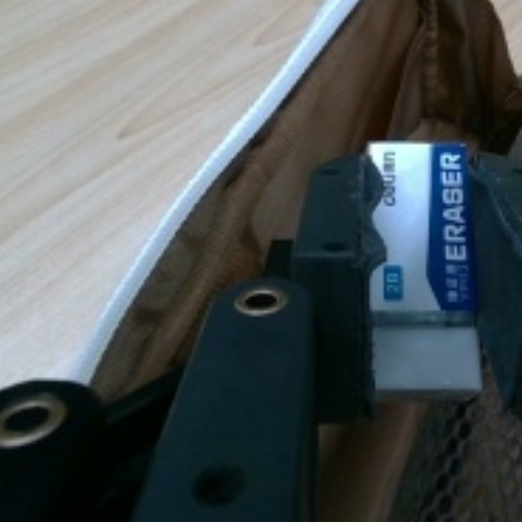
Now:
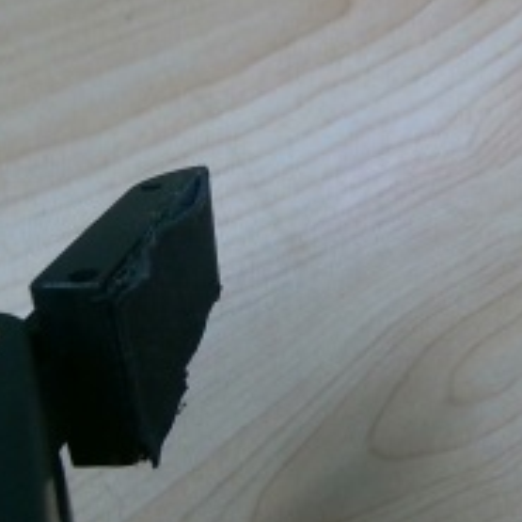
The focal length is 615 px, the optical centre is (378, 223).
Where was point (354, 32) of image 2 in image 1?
out of view
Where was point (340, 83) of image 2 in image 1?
out of view
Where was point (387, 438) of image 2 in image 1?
out of view
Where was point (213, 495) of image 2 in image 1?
out of view
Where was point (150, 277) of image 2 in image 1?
on the gripper
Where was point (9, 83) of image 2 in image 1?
out of view
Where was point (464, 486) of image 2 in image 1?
out of view
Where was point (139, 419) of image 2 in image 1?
on the gripper
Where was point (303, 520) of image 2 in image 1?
out of view
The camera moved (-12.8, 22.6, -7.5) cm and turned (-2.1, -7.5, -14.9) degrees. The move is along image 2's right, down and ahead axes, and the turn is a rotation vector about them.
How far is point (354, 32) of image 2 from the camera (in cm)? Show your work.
In image 1: out of view, so can't triangulate
Depth by eye ≈ 19.5 cm
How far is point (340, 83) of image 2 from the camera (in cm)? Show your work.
In image 1: out of view, so can't triangulate
Depth by eye ≈ 18.4 cm
